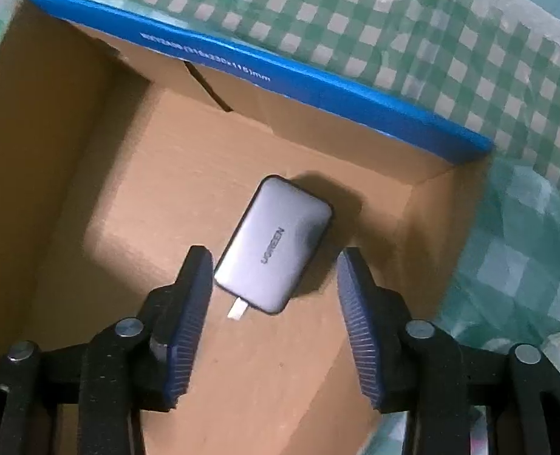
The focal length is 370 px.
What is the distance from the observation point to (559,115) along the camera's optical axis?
20.12 inches

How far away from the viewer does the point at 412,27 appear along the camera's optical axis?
0.526 metres

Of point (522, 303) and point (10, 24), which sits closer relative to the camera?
point (10, 24)

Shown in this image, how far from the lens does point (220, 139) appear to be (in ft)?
0.759

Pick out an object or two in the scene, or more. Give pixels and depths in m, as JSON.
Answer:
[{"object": "charger", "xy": [272, 245], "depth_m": 0.189}]

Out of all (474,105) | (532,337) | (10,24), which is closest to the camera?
(10,24)

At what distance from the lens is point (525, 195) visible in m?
0.209

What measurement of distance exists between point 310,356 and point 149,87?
20.9 cm

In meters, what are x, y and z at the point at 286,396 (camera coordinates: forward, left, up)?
(0.227, -0.005, -0.111)

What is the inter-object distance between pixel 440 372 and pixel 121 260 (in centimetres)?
22.0

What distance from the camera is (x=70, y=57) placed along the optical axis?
0.606ft

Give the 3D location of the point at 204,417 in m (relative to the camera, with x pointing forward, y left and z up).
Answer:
(0.233, 0.050, -0.133)

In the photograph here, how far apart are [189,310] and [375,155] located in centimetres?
12.8

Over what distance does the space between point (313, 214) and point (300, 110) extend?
0.180 feet

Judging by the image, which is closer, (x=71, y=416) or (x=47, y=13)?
(x=47, y=13)

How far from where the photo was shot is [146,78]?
23.6cm

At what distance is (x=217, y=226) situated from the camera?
0.231 metres

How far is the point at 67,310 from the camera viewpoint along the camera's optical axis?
243 millimetres
